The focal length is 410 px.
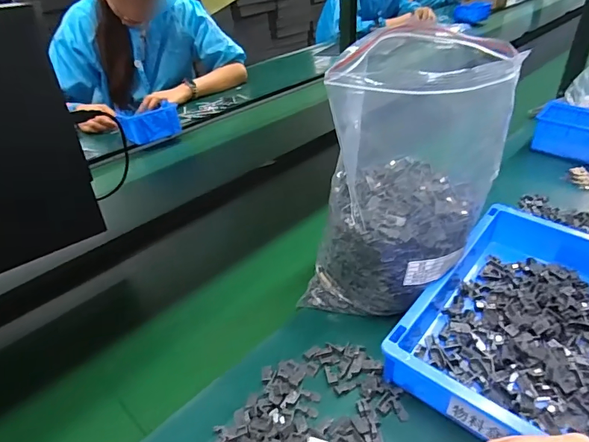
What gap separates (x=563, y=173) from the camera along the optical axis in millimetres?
790

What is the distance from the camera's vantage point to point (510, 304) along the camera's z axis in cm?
47.4

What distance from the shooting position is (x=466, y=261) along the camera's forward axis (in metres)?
0.564

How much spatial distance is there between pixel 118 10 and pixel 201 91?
304mm

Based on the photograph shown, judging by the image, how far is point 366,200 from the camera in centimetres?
45.1

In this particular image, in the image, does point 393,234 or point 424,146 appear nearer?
point 393,234

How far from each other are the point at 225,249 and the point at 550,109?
28.90 inches

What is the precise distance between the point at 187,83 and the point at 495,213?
1015mm

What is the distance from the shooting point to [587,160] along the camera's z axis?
79.0 centimetres

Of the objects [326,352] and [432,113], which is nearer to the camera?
[326,352]

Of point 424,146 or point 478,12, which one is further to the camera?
point 478,12

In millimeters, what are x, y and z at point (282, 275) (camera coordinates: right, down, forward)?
(-17, 78, 590)

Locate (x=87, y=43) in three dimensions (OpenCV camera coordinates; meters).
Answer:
(-0.627, -0.538, 1.258)

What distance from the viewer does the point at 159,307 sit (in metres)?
0.581

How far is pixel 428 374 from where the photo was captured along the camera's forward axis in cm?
36.5

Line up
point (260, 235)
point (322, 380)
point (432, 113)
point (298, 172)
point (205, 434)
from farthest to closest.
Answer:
point (298, 172) > point (260, 235) > point (432, 113) > point (322, 380) > point (205, 434)

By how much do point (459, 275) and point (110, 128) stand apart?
0.968 m

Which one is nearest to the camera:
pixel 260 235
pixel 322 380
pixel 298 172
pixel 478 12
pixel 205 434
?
pixel 205 434

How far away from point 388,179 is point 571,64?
0.845m

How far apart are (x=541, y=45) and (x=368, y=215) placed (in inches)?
80.29

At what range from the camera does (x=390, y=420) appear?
395mm

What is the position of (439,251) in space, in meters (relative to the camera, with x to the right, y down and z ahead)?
(0.148, 0.031, 0.425)

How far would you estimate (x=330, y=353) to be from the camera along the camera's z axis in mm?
455
